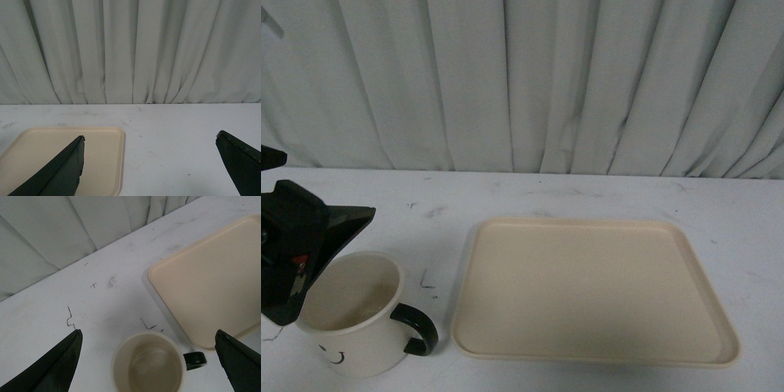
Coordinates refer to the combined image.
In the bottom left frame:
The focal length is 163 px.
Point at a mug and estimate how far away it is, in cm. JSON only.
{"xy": [149, 367], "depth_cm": 27.8}
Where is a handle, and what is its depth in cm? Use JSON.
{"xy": [195, 359], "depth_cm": 20.6}
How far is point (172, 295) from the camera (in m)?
0.333
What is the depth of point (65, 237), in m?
0.363
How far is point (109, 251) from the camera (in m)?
0.441
